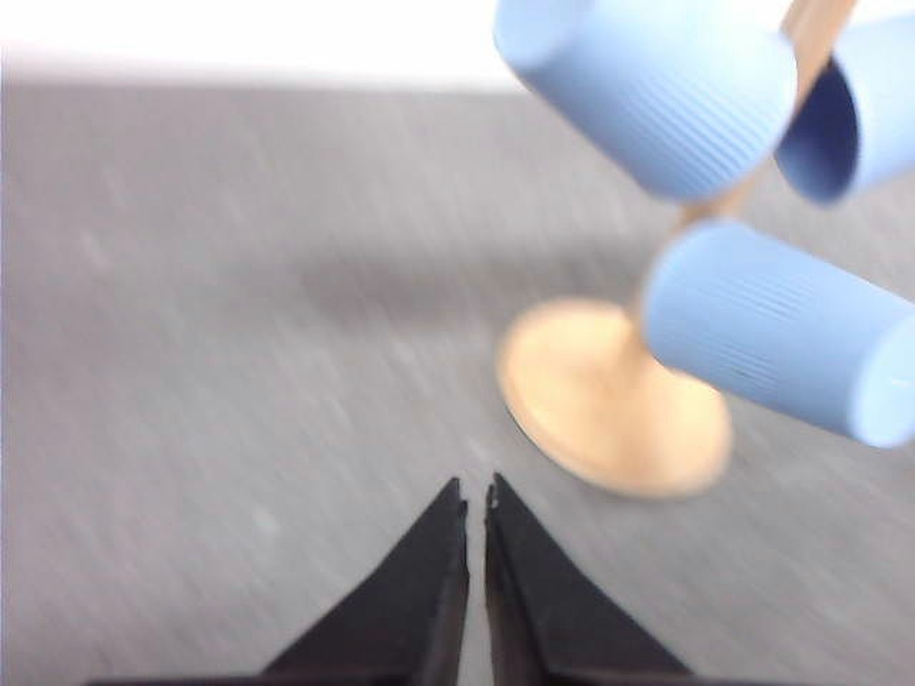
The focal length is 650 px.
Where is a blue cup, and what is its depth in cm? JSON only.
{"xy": [782, 329], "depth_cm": 27.4}
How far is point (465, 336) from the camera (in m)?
0.456
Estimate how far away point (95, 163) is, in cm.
51.2
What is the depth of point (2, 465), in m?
0.320
